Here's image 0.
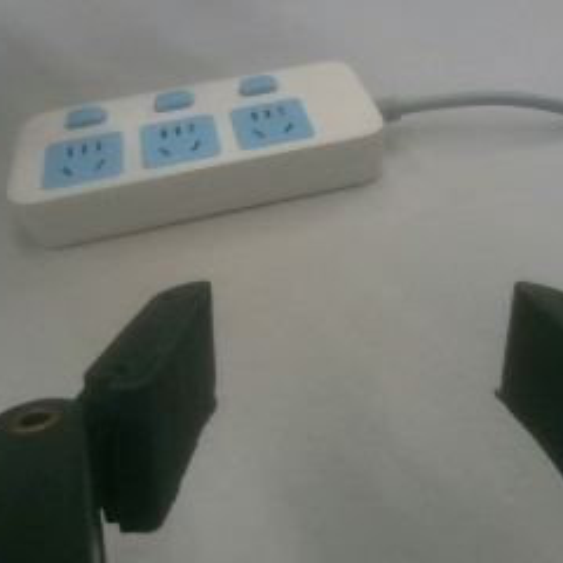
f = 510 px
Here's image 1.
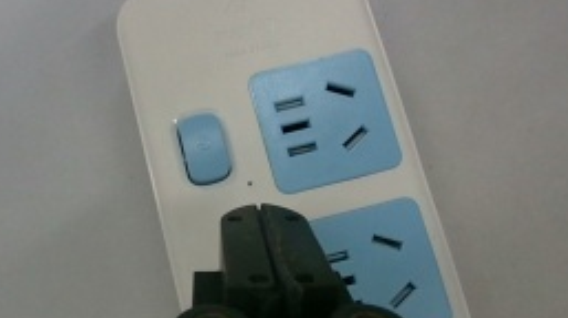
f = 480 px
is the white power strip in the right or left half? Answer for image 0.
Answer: left
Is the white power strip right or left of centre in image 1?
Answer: left
